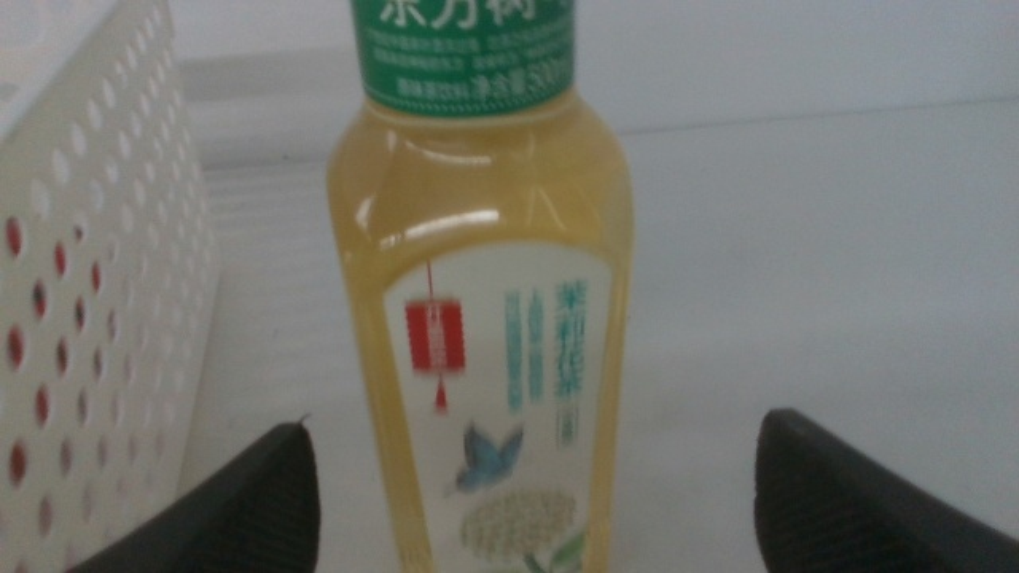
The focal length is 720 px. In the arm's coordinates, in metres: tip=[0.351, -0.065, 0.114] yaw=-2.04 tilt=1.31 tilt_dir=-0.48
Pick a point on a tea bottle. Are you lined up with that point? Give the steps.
Tea bottle: pixel (476, 319)
Spot straight below the gripper: below the image
Error right in the image ≈ -0.010 m
Error up in the image ≈ 0.025 m
Image right, in the arm's axes = (cos(yaw), sin(yaw)) = (cos(-2.04), sin(-2.04)) = (-0.452, -0.892)
Image up, in the arm's axes = (-sin(yaw), cos(yaw)) = (0.892, -0.452)
Move = error right * image right + error up * image up = -0.010 * (-0.452, -0.892) + 0.025 * (0.892, -0.452) = (0.027, -0.002) m
Goal = tip + move = (0.351, -0.065) + (0.027, -0.002) = (0.378, -0.067) m
Distance to move = sqrt(0.027^2 + (-0.002)^2) = 0.027 m
Lined up (within 0.02 m)? 0.027 >= 0.02, so no
